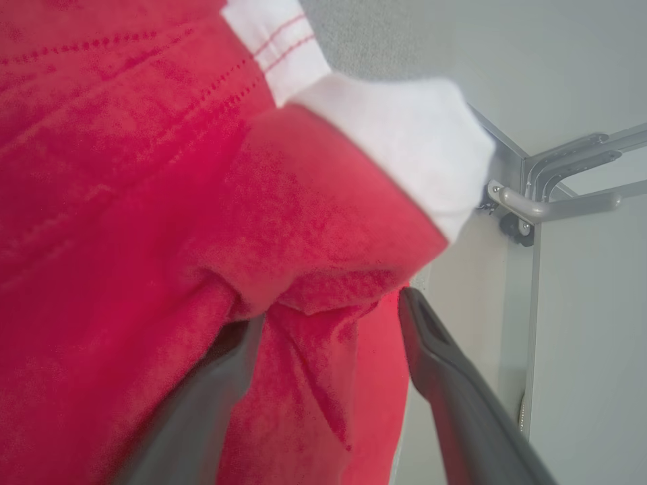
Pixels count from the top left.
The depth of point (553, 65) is 0.54m.
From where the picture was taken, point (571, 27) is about 0.49m away.
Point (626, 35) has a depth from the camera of 0.47m.
